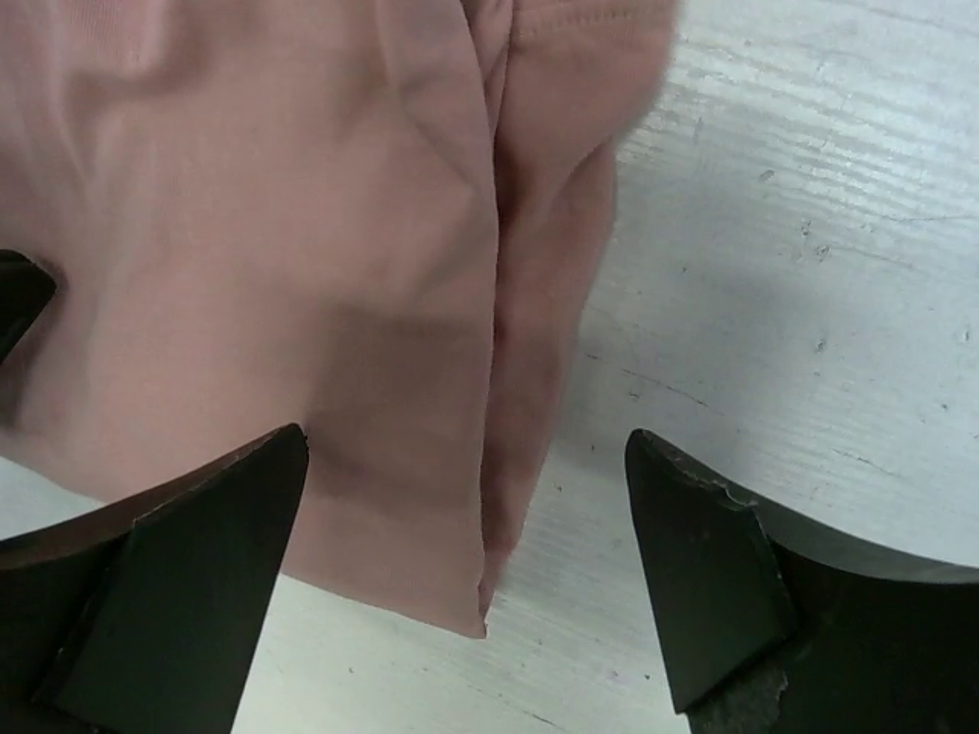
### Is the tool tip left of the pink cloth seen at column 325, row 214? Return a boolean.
False

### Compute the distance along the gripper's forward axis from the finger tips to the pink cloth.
44 millimetres.

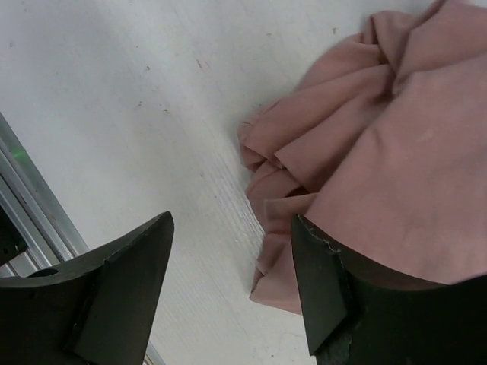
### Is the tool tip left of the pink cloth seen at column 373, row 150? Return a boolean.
True

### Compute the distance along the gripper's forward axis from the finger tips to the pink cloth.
27 millimetres.

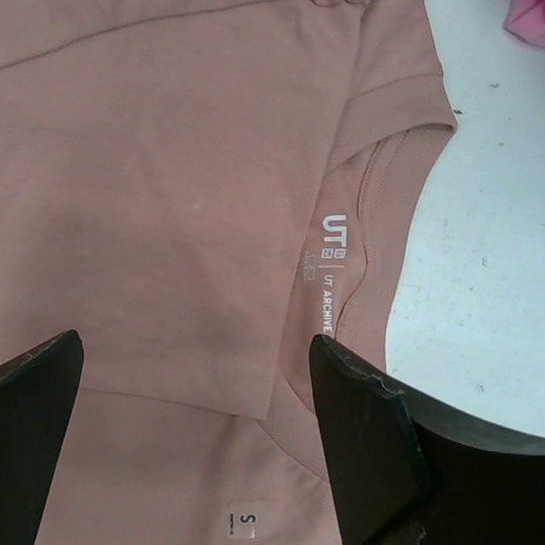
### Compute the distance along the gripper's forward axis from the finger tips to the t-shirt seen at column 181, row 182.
89 millimetres.

